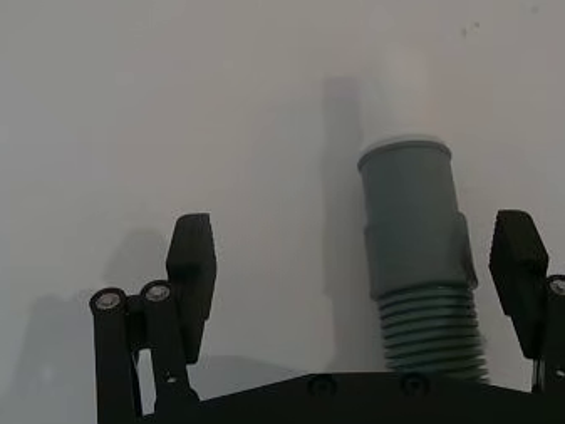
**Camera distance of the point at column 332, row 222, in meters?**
0.203 meters.

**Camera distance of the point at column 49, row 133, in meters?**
0.205 meters.

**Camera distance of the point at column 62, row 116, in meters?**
0.206 meters.

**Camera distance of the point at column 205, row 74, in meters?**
0.214 meters.

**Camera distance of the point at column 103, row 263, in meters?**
0.194 meters.

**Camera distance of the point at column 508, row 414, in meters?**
0.111 meters.

